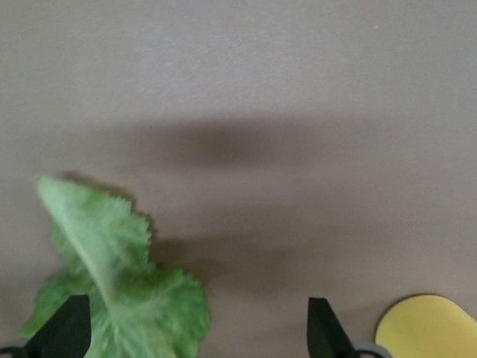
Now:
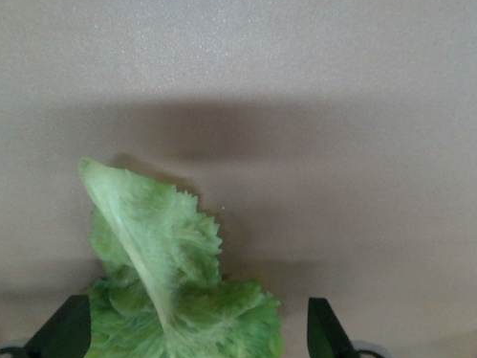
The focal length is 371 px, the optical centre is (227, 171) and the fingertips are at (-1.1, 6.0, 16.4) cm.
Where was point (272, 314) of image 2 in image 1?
[199, 294]
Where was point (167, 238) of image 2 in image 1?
[105, 234]
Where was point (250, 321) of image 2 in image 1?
[182, 300]
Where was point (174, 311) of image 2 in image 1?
[115, 291]
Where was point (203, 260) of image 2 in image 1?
[136, 251]
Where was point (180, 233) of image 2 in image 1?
[116, 229]
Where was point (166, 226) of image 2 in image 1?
[104, 224]
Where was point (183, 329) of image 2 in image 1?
[122, 306]
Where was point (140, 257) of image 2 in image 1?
[83, 248]
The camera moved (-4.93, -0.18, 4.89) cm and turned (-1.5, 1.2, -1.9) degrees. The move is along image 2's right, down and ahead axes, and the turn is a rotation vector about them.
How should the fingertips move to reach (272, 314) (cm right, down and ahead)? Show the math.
In image 1: (199, 294)
Lens distortion: small
Without the rotation = (199, 294) rotated by (1.5, -1.2, 1.9) degrees = (188, 282)
Parallax in x = 188 - 272 = -84 px
Pixels from centre = 188 - 227 = -39 px
Depth = (focal length × move right - pixels from centre × move ahead) / parallax = (371 × (-4.93) - (-39) × 4.89) / (-84) = (-1829.03 - (-190.71)) / (-84) = -1638.32 / (-84) = 19.5 cm
Right of the camera = (x - centre x) × depth / focal length = (272 - 227) × 19.5 / 371 = 2.4 cm
Down from the camera = (y - centre y) × depth / focal length = (314 - 171) × 19.5 / 371 = 7.5 cm
From the fingertips = (right, down, depth) - fingertips = (2.4, 7.5, 19.5) - (-1.1, 6.0, 16.4) = (3.5, 1.5, 3.1) cm
Would the fingertips close on that exact spot? no
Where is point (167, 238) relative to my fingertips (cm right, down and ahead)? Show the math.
In image 1: (105, 234)
Lens distortion: small
Without the rotation = (105, 234) rotated by (1.5, -1.2, 1.9) degrees = (95, 220)
Parallax in x = 95 - 167 = -72 px
Pixels from centre = 95 - 227 = -132 px
Depth = (focal length × move right - pixels from centre × move ahead) / parallax = (371 × (-4.93) - (-132) × 4.89) / (-72) = (-1829.03 - (-645.48)) / (-72) = -1183.55 / (-72) = 16.4 cm
Right of the camera = (x - centre x) × depth / focal length = (167 - 227) × 16.4 / 371 = -2.7 cm
Down from the camera = (y - centre y) × depth / focal length = (238 - 171) × 16.4 / 371 = 3.0 cm
From the fingertips = (right, down, depth) - fingertips = (-2.7, 3.0, 16.4) - (-1.1, 6.0, 16.4) = (-1.6, -3.0, 0.0) cm
Would the fingertips close on that exact spot? no
